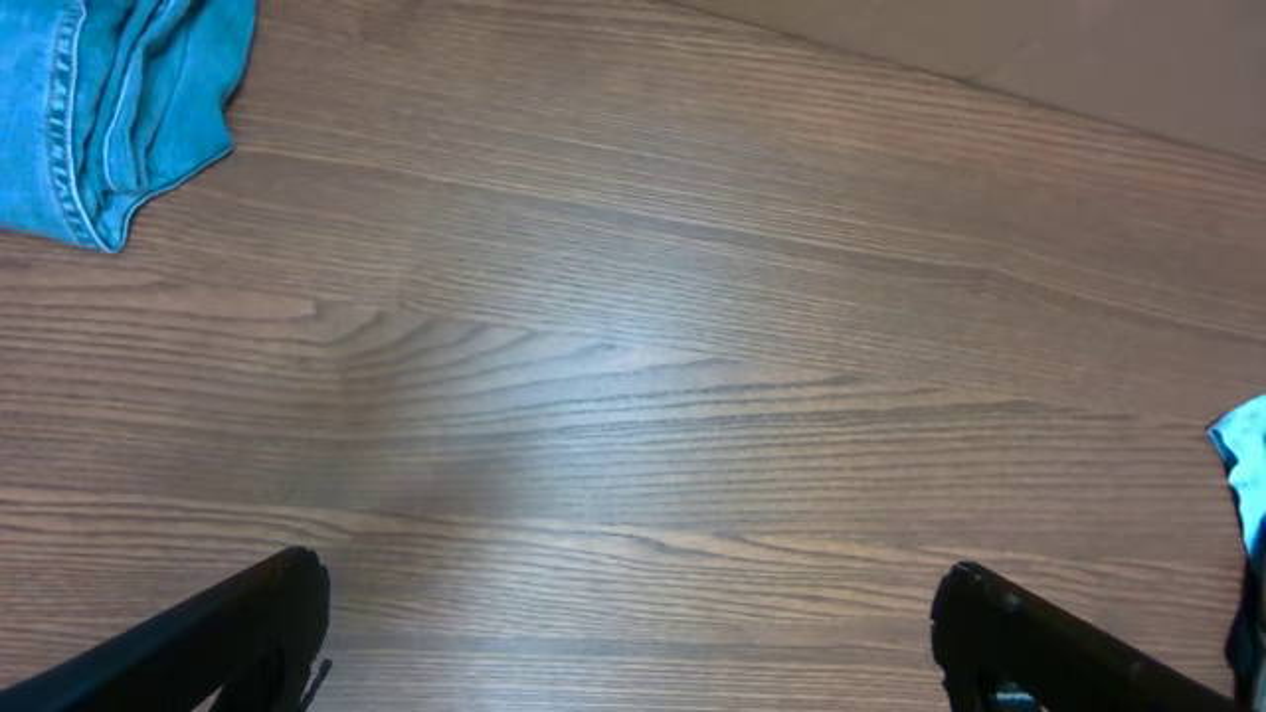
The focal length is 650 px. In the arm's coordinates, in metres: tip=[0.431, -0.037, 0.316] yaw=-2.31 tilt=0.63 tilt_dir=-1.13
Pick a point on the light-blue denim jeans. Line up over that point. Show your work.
Light-blue denim jeans: pixel (117, 95)
Where the gripper would land: (494, 467)
Offset right in the picture ≈ -0.207 m
Offset up in the picture ≈ 0.199 m
Picture right, in the arm's axes = (cos(yaw), sin(yaw)) = (cos(-2.31), sin(-2.31)) = (-0.674, -0.739)
Picture up, in the arm's axes = (-sin(yaw), cos(yaw)) = (0.739, -0.674)
Move = offset right × picture right + offset up × picture up = -0.207 × (-0.674, -0.739) + 0.199 × (0.739, -0.674) = (0.287, 0.019) m
Goal = tip + move = (0.431, -0.037) + (0.287, 0.019) = (0.718, -0.018) m
Distance to move = √(0.287² + 0.019²) = 0.288 m
Lined up to begin with (within 0.02 m)? 0.288 ≥ 0.02, so no
